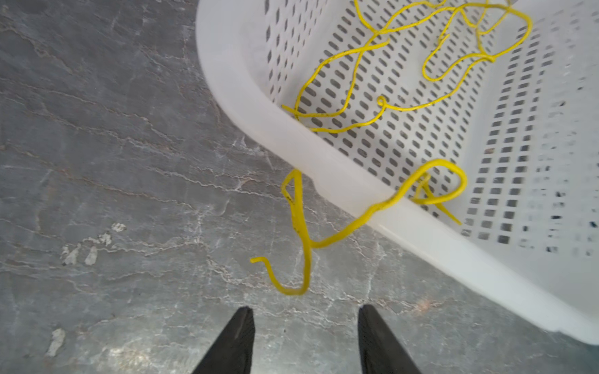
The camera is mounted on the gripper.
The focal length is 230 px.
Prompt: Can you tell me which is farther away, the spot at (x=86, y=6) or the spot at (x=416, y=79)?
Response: spot at (x=416, y=79)

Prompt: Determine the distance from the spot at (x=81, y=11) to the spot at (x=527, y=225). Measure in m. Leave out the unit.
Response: 0.352

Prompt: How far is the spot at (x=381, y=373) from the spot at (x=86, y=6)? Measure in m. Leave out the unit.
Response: 0.252

